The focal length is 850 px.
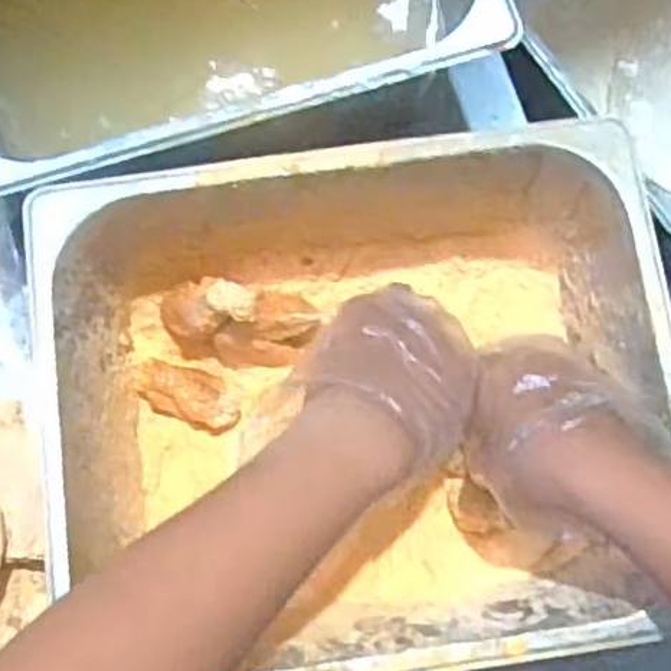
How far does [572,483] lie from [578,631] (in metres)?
0.069

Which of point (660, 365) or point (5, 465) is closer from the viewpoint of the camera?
point (660, 365)

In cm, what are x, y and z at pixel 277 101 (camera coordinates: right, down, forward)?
(-3.2, -12.8, 46.3)

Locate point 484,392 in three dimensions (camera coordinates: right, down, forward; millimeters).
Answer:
(84, 32, 480)

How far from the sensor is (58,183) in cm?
45.0

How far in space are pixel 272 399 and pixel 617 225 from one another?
20.4 cm

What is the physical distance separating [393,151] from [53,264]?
7.38 inches

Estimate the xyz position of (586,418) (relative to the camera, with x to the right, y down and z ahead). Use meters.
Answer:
(0.126, 0.042, 0.429)

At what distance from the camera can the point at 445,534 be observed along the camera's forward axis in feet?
1.764

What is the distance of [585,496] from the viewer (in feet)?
1.351

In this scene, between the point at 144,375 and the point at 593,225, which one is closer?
the point at 593,225

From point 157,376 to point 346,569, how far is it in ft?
0.557

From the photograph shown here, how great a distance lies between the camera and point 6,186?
456 mm

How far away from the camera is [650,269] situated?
44.3cm

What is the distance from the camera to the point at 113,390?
1.694ft

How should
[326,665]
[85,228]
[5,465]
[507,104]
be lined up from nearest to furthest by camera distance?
1. [326,665]
2. [85,228]
3. [5,465]
4. [507,104]

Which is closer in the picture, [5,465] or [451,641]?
[451,641]

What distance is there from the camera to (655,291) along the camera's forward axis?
440 mm

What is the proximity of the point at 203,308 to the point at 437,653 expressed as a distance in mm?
235

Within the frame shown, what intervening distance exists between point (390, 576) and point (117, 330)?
0.227 m

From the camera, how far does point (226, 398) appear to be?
1.774 ft

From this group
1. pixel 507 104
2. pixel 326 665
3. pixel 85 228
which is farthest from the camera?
pixel 507 104

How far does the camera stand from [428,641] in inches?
16.56
